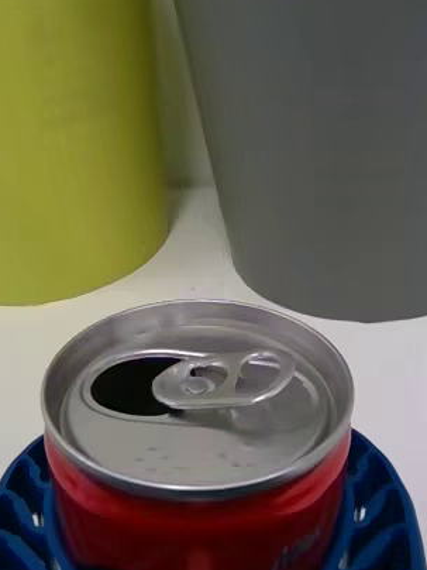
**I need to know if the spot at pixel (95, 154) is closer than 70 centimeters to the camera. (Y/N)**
Y.

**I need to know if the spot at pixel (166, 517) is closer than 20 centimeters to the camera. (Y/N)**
Y.

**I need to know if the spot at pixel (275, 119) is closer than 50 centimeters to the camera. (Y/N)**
Y.

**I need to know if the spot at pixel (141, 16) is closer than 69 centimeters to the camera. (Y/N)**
Y.

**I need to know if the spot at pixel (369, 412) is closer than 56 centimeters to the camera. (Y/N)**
Y.

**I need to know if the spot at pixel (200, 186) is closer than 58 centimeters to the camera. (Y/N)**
Y.

